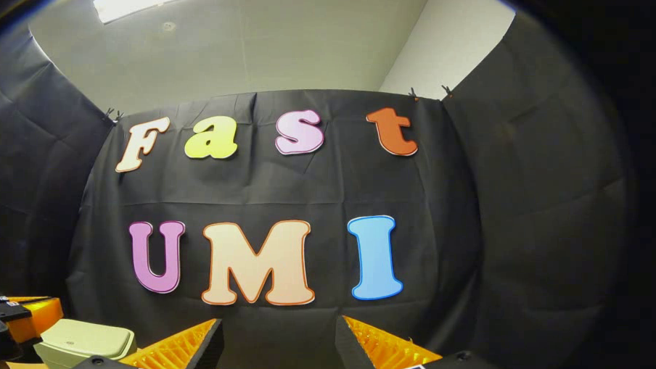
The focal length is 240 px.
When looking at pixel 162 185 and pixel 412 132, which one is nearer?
pixel 162 185

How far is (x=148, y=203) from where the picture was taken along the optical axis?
68.7cm

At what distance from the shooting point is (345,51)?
2.066m

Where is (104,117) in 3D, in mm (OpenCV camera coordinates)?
(-1139, -485, 753)

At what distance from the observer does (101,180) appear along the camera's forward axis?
2.240 feet

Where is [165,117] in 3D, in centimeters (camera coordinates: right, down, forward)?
(-78.4, -42.6, 91.5)

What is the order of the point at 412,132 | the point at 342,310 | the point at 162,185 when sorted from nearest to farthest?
the point at 342,310, the point at 162,185, the point at 412,132

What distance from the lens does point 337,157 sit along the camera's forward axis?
0.878 m

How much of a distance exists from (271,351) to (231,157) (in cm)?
81.4

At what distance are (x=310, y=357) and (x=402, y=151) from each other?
3.043ft

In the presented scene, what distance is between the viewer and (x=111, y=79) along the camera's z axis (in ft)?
4.599

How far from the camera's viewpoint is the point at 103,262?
0.537 metres

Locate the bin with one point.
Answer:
(85, 343)

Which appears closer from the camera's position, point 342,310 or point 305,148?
point 342,310

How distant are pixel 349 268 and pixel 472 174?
74.6cm

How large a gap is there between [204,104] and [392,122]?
912mm

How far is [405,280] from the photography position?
66.4 centimetres

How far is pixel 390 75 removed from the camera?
2334mm
